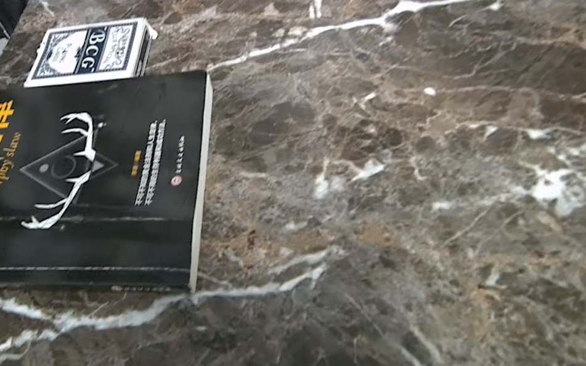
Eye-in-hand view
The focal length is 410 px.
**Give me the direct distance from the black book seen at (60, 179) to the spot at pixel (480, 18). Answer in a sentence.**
The spot at pixel (480, 18) lies at a distance from the black book seen at (60, 179) of about 12.2 in.

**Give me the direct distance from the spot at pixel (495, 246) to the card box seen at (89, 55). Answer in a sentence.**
The card box seen at (89, 55) lies at a distance from the spot at pixel (495, 246) of about 11.5 in.

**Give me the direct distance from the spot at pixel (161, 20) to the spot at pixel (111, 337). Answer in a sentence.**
The spot at pixel (111, 337) lies at a distance from the spot at pixel (161, 20) of about 10.1 in.

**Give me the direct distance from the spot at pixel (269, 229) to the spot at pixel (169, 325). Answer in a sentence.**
The spot at pixel (169, 325) lies at a distance from the spot at pixel (269, 229) of about 2.9 in.

